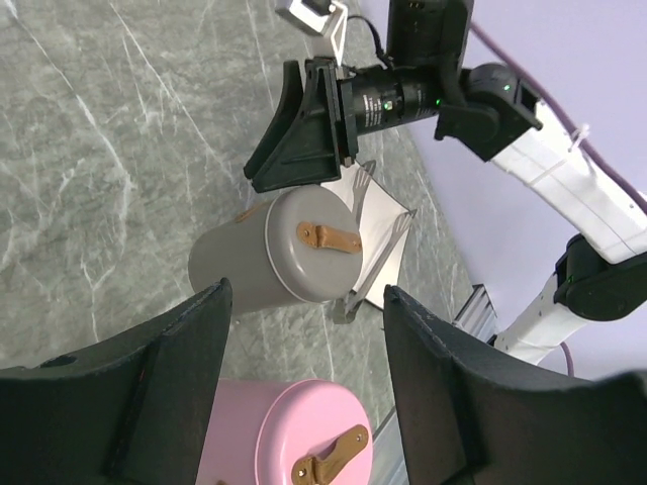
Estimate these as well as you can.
(1) How long would a straight line from the surface at (100, 376) to the surface at (210, 115) be? Use a full sentence.
Solution: Measured point to point, the surface at (100, 376) and the surface at (210, 115) are 0.48 m apart.
(2) Distance from camera to the grey tin at pixel (254, 258): does it exceed 0.2 m? Reply YES or NO.
Solution: YES.
(3) Given the surface at (100, 376) and the surface at (386, 368), return the one closer to the camera. Use a full sentence.
Solution: Of the surface at (386, 368) and the surface at (100, 376), the one nearer the lens is the surface at (100, 376).
(4) Would the surface at (179, 72) be farther from the viewpoint than the surface at (394, 113)? Reply YES or NO.
Solution: YES.
(5) Figure out the depth difference between the surface at (39, 125) and the closer surface at (442, 353)
Use a full sentence.
Solution: The front-to-back separation from the surface at (442, 353) back to the surface at (39, 125) is 0.27 m.
(6) How much distance separates the camera from the surface at (210, 115)? Use a full sentence.
Solution: The z-distance from the camera to the surface at (210, 115) is 0.49 m.
(7) Quick check: how far is the surface at (386, 368) from the grey tin at pixel (254, 258)? Use a full sentence.
Solution: The Euclidean distance from the surface at (386, 368) to the grey tin at pixel (254, 258) measures 0.37 m.
(8) Can you measure the surface at (394, 113) to the surface at (442, 353)? Use a full sentence.
Solution: The segment joining the surface at (394, 113) and the surface at (442, 353) has a length of 0.33 m.
